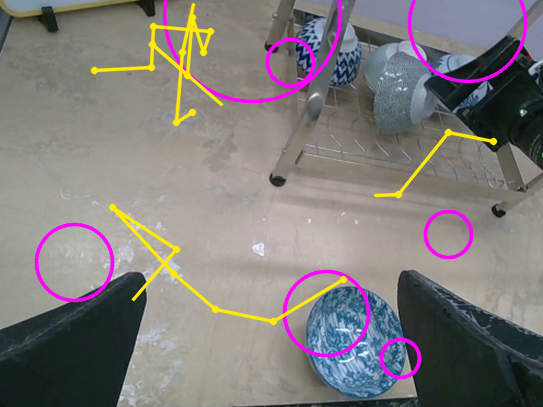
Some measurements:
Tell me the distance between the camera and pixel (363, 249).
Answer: From the look of it, pixel (363, 249) is 22.8 inches from the camera.
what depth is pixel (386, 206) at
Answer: The estimated depth of pixel (386, 206) from the camera is 24.6 inches.
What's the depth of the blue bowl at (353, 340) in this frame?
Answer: The camera sees the blue bowl at (353, 340) at a depth of 19.6 inches.
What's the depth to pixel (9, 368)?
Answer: The camera is separated from pixel (9, 368) by 3.2 inches.
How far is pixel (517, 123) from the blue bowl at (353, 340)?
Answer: As the crow flies, pixel (517, 123) to the blue bowl at (353, 340) is 12.0 inches.
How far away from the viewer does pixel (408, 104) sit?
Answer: The distance between the camera and pixel (408, 104) comes out to 22.2 inches.
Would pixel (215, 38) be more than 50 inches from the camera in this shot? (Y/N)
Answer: N.
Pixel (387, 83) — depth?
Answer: The distance between the camera and pixel (387, 83) comes out to 22.3 inches.
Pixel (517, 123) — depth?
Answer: The estimated depth of pixel (517, 123) from the camera is 17.6 inches.
